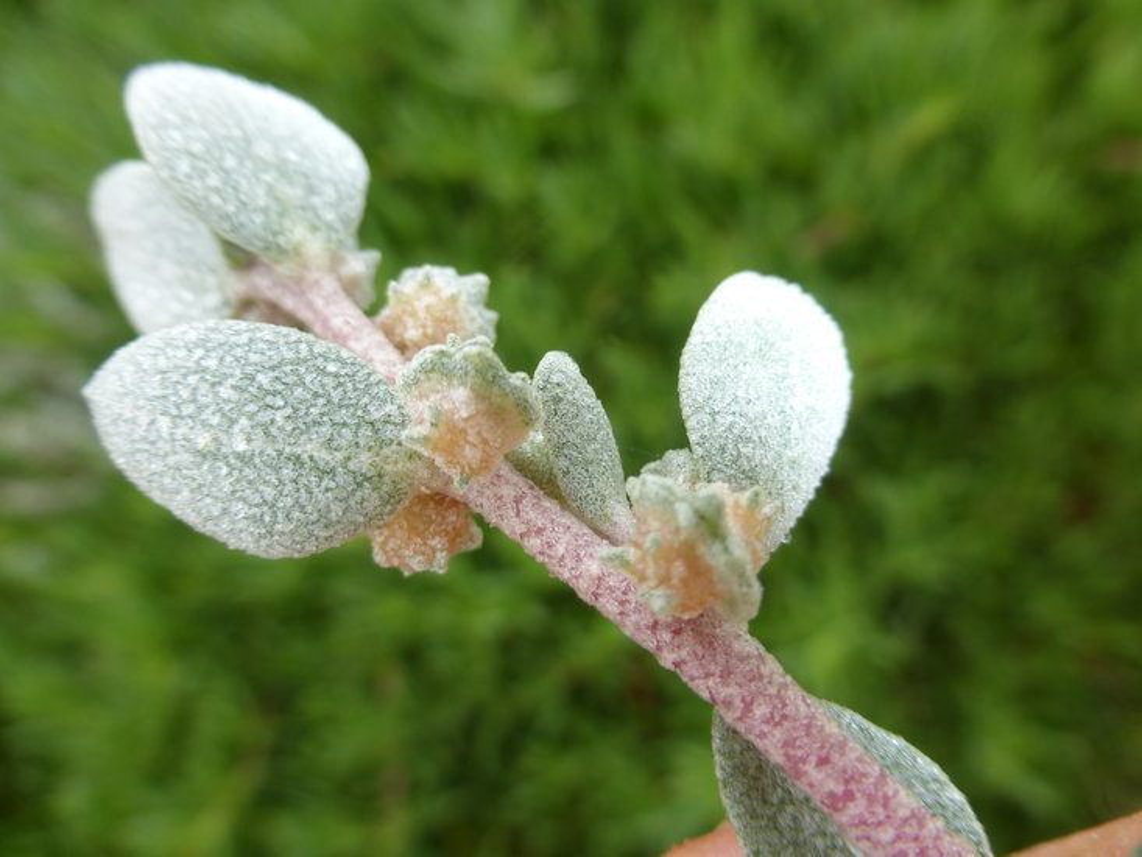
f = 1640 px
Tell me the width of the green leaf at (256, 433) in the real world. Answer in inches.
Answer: About 0.3 in
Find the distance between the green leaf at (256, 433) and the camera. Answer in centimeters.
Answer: About 5.5 cm
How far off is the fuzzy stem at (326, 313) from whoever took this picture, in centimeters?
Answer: About 6.3 cm
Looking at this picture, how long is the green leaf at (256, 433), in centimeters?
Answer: About 1.1 cm
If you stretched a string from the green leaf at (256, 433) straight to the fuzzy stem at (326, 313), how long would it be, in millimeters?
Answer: About 9 mm
